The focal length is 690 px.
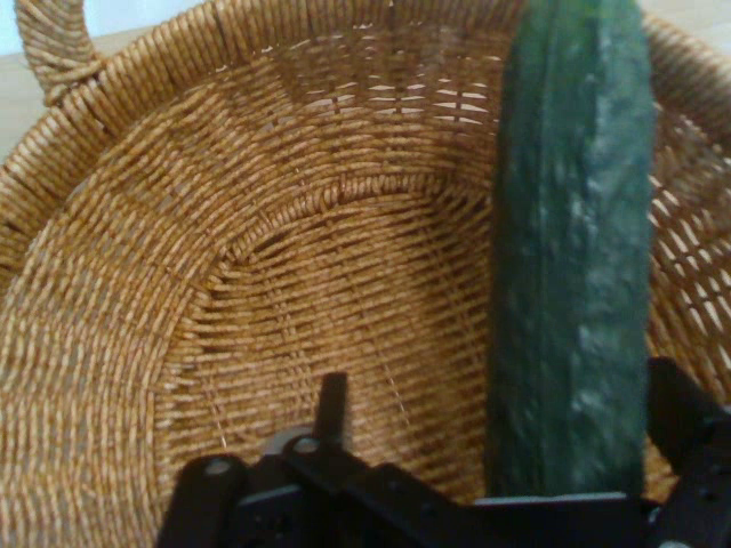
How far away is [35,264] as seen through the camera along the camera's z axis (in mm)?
217

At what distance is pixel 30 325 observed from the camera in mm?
221

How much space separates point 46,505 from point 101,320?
0.06 meters

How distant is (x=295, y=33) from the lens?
21.6 centimetres

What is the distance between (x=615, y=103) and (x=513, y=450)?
0.09m

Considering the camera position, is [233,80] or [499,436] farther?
[233,80]

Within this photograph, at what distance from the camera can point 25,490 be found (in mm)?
217

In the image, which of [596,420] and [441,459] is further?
[441,459]

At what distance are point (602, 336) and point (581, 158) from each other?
1.63 inches

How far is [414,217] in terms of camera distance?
0.25 m

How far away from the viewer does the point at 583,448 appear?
6.11 inches

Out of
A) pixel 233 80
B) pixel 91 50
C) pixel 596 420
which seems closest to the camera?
pixel 596 420

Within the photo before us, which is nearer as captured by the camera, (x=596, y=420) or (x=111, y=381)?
(x=596, y=420)

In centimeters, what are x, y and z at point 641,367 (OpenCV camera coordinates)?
(6.3, 2.2, 16.0)

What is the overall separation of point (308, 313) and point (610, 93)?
5.16 inches

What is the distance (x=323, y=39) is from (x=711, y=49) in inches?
4.38

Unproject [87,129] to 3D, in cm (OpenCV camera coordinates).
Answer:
(-8.4, -4.3, 20.9)

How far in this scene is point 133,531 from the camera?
0.23 metres

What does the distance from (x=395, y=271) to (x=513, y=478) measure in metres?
0.10

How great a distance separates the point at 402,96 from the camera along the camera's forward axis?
0.24m

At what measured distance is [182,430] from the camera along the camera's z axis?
0.24 meters

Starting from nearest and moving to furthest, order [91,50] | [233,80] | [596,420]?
[596,420], [91,50], [233,80]

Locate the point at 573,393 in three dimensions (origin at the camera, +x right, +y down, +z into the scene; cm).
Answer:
(4.7, 2.7, 15.7)
